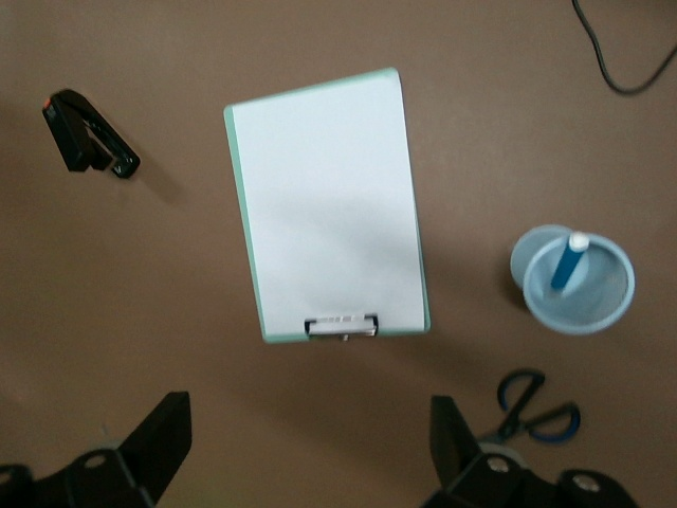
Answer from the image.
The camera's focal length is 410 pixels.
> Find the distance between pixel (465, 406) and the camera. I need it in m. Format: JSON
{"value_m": 0.497}
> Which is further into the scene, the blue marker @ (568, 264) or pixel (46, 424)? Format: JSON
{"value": "pixel (46, 424)"}
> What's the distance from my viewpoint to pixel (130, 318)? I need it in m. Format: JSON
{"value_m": 0.600}
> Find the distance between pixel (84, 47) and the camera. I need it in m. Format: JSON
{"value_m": 0.551}
